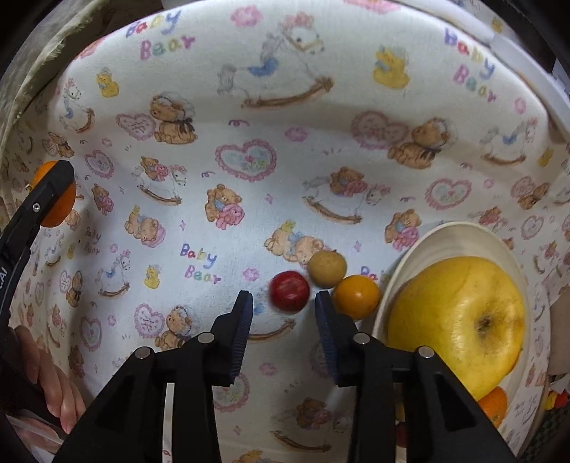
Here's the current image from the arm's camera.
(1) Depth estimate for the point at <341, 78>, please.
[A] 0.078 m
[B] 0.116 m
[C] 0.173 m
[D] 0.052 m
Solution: A
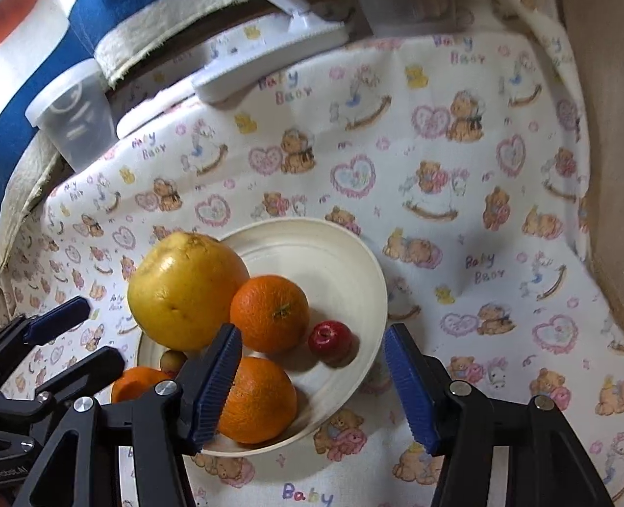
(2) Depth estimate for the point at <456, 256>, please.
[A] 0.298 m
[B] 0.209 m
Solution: B
